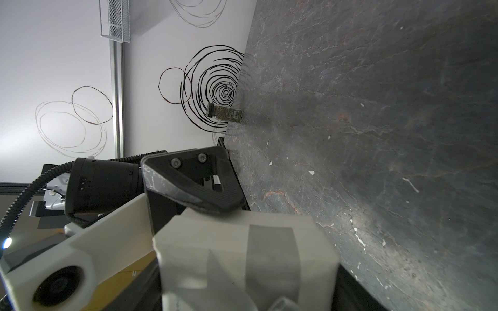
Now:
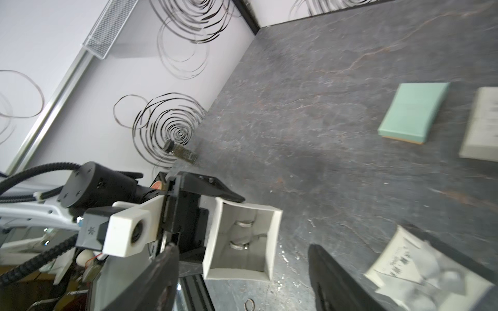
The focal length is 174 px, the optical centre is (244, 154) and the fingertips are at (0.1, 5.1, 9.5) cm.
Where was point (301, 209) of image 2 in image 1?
[385, 161]
